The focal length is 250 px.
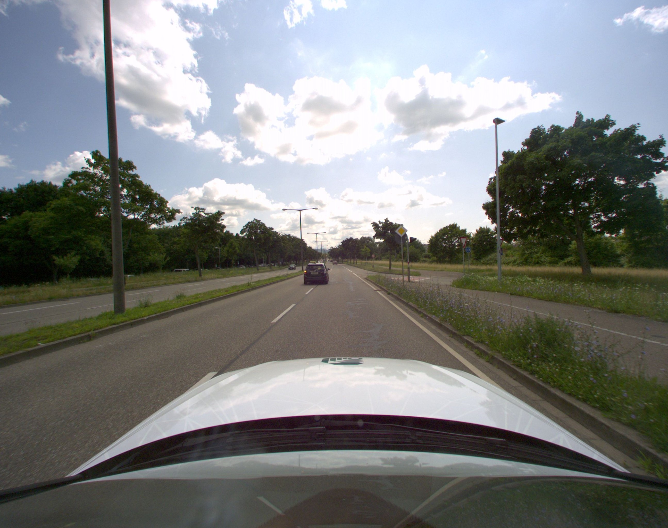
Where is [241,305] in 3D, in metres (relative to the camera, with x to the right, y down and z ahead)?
(-3.69, 1.61, 9.51)

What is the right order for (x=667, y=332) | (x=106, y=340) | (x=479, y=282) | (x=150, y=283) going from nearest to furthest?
(x=667, y=332) → (x=106, y=340) → (x=479, y=282) → (x=150, y=283)

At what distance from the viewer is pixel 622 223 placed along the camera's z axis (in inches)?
676

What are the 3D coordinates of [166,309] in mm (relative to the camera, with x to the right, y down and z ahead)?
(-5339, 1431, 7752)

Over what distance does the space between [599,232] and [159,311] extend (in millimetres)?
29056

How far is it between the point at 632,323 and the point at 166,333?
32.3 ft

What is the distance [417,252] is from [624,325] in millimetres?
73257

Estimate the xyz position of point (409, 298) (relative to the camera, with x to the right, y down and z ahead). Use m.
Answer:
(2.61, 1.31, 9.18)

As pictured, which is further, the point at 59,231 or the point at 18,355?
the point at 59,231

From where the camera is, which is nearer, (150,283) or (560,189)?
(560,189)

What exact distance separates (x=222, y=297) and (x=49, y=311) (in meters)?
7.07

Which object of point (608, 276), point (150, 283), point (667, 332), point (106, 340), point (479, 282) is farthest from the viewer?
point (150, 283)

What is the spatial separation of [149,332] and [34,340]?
67.2 inches

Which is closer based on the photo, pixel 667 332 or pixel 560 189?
pixel 667 332

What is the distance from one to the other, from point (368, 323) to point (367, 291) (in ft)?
22.7

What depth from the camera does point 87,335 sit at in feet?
17.0

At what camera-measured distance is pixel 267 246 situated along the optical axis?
5976 cm

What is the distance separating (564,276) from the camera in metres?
18.5

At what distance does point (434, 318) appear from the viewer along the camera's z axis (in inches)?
247

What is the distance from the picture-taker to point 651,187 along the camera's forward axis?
1621cm

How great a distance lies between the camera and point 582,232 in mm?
20784

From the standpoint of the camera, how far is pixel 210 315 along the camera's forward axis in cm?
776

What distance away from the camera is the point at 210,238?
111ft
